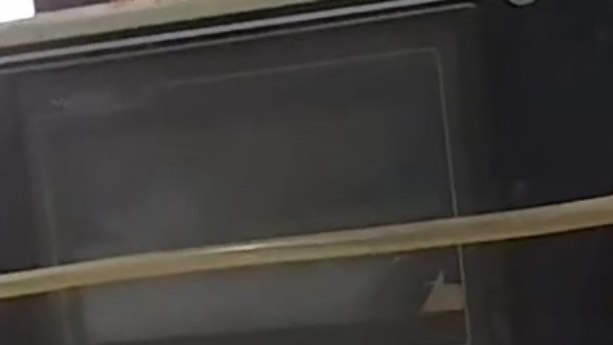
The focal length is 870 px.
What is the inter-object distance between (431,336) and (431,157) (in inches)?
2.92

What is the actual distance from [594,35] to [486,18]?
0.04m

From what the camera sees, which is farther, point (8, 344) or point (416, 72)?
point (8, 344)

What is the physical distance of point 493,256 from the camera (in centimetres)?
34.1

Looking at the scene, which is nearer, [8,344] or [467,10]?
[467,10]

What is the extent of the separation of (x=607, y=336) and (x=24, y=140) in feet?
0.83

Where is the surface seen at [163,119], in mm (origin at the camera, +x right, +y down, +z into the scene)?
(-59, -22, 368)

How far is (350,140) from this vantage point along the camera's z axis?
348mm

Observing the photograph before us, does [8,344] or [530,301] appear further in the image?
[8,344]

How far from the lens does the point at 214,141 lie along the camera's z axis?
36.6 cm

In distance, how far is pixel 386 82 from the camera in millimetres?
342

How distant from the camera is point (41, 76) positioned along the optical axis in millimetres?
374

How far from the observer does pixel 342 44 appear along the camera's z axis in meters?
0.35

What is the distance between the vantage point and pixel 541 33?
335mm

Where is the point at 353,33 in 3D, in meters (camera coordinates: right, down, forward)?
(0.019, -0.055, 0.347)

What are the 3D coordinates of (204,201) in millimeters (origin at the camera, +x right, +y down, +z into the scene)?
(-42, 12, 367)

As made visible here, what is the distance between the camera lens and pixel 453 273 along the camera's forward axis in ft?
1.12

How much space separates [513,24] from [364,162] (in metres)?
0.08

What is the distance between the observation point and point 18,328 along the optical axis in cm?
38.7

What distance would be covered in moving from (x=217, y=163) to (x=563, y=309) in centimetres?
15.4

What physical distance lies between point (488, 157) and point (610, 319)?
0.08 meters
